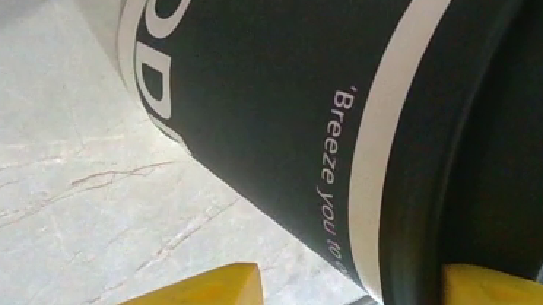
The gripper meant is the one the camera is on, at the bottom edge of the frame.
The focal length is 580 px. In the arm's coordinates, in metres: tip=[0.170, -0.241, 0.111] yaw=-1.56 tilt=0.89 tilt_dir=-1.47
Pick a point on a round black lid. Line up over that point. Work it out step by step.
Round black lid: at (513, 148)
Where the gripper would land: (348, 293)
Error right in the picture ≈ 0.016 m
Error up in the picture ≈ 0.026 m
Picture right, in the arm's axes = (cos(yaw), sin(yaw)) = (cos(-1.56), sin(-1.56)) = (0.011, -1.000)
Picture up, in the arm's axes = (-sin(yaw), cos(yaw)) = (1.000, 0.011)
Move = error right * picture right + error up * picture up = 0.016 * (0.011, -1.000) + 0.026 * (1.000, 0.011) = (0.026, -0.016) m
New position = tip + move = (0.170, -0.241) + (0.026, -0.016) = (0.196, -0.257) m
Distance to move = sqrt(0.026^2 + (-0.016)^2) = 0.031 m
Lined up to begin with (within 0.02 m)? 0.031 >= 0.02, so no
